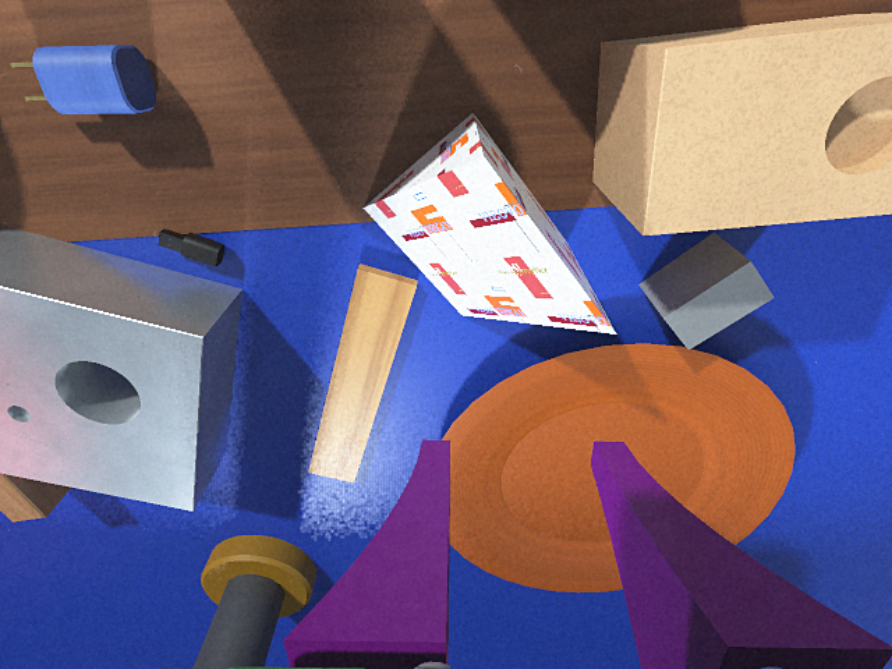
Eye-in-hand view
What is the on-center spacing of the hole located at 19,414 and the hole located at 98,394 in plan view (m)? 0.050
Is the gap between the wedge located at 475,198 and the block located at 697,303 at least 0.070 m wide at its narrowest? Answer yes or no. no
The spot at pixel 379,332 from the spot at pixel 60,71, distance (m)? 0.179
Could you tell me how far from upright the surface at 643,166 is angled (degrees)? 0
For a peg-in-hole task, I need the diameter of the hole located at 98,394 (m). 0.042
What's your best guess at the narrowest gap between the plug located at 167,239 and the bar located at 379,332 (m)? 0.071
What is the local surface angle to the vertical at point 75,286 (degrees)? 0
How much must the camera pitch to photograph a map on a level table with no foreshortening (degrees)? 32
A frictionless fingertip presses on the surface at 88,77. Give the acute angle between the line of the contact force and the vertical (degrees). 1
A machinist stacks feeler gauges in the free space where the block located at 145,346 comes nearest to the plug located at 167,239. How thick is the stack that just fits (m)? 0.014
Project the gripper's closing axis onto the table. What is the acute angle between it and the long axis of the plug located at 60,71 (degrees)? 1
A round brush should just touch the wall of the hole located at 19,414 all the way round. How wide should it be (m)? 0.011
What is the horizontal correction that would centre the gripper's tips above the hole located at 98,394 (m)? 0.213
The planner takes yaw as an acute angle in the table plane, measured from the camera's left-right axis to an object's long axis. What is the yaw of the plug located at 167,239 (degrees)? 21
